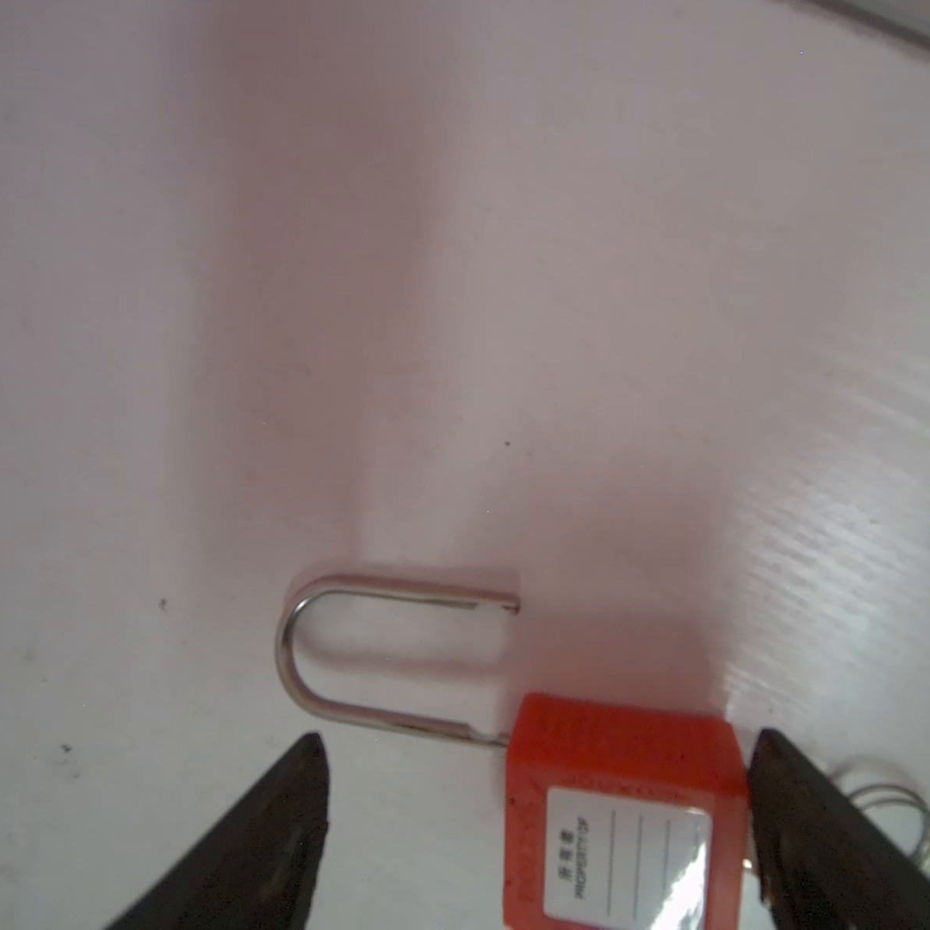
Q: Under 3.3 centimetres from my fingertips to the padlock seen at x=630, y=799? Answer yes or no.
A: Yes.
